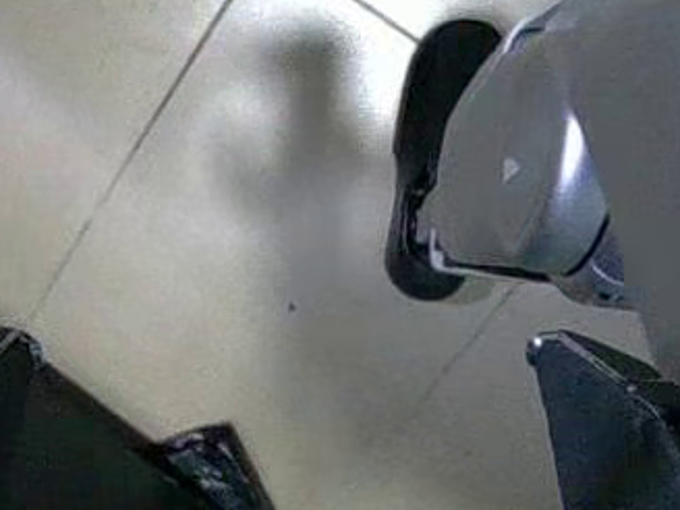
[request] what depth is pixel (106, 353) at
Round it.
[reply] 62 cm
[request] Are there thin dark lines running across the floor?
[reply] Yes, there are.
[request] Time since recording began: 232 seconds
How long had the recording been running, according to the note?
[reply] The recording had been running for 232 seconds.
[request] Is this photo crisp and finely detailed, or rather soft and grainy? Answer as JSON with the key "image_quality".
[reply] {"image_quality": "soft and grainy"}
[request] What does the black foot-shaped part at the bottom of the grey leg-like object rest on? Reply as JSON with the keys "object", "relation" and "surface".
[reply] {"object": "black foot-shaped part", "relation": "on", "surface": "floor"}
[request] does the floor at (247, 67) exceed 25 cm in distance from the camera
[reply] yes
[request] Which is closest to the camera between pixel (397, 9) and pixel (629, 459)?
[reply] pixel (629, 459)
